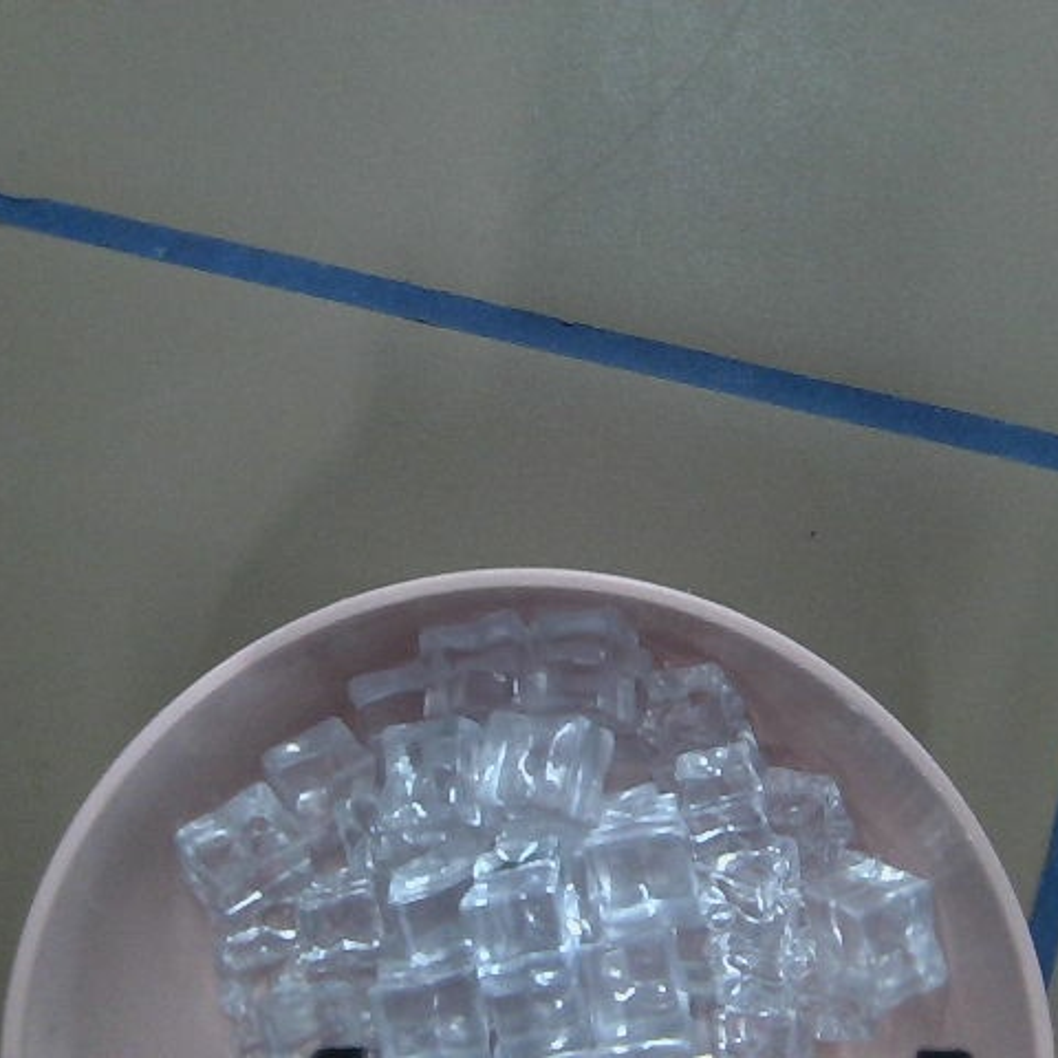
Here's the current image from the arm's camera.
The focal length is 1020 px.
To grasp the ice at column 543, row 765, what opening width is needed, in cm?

2.8 cm

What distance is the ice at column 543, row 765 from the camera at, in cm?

22.8 cm

